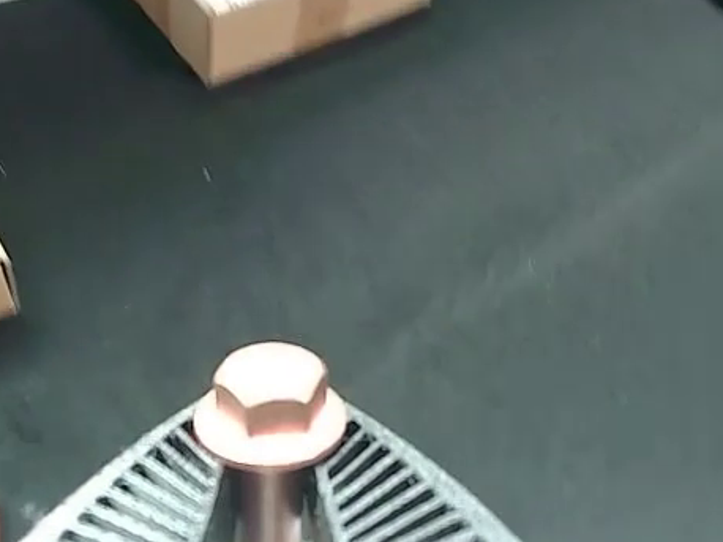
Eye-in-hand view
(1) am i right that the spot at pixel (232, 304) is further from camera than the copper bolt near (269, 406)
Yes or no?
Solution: yes
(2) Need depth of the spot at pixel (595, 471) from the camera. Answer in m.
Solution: Looking through the camera, the spot at pixel (595, 471) is about 0.372 m away.
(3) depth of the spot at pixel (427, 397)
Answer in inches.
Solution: The camera is separated from the spot at pixel (427, 397) by 15.1 in.
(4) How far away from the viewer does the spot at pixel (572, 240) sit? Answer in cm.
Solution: The range from the camera to the spot at pixel (572, 240) is 47.9 cm.
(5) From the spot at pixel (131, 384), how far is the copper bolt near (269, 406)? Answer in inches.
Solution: The Euclidean distance from the spot at pixel (131, 384) to the copper bolt near (269, 406) measures 10.7 in.
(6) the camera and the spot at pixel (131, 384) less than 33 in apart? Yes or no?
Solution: yes
